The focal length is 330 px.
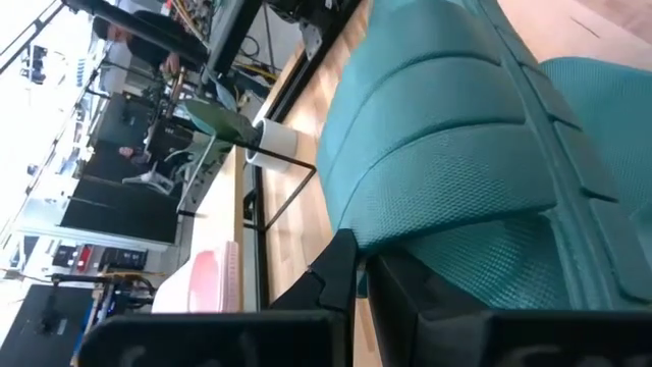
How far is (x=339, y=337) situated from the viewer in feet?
0.12

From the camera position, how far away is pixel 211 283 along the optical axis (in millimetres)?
303

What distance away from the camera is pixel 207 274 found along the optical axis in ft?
1.00

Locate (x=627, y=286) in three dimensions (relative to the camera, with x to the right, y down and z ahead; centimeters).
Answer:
(6.7, 2.2, 7.4)

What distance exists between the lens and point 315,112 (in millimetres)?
633

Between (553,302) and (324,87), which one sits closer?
(553,302)

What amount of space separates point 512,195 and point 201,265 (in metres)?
0.29

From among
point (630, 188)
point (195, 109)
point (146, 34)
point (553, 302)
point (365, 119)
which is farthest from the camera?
point (146, 34)

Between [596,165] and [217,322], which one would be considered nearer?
[217,322]

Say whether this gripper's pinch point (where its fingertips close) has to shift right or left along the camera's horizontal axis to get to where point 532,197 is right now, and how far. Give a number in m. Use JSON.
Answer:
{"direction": "right", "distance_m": 0.040}

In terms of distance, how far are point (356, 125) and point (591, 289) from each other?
0.08 metres

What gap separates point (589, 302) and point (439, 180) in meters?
0.04

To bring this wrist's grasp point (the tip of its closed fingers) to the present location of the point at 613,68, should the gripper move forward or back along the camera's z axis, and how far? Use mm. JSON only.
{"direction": "forward", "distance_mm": 119}

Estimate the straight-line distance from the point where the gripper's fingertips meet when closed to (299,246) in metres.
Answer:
0.47

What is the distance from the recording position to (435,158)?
89 mm

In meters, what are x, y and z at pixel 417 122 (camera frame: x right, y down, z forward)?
(0.026, -0.019, 0.097)

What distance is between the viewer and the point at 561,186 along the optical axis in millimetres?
82

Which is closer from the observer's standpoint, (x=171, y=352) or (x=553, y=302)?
(x=171, y=352)

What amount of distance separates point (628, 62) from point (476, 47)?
23.8 centimetres

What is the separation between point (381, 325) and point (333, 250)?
2.2 centimetres

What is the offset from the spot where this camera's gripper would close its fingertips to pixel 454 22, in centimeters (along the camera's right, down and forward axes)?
(3.3, -7.5, 0.3)

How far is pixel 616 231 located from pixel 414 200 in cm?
5.0

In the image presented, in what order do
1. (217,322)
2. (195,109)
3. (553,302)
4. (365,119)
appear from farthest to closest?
(195,109) → (365,119) → (553,302) → (217,322)

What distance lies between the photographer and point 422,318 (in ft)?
0.18

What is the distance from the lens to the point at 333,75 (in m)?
0.61

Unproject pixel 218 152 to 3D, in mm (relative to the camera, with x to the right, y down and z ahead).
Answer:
(-172, -54, 513)

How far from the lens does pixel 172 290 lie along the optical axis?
1.047ft
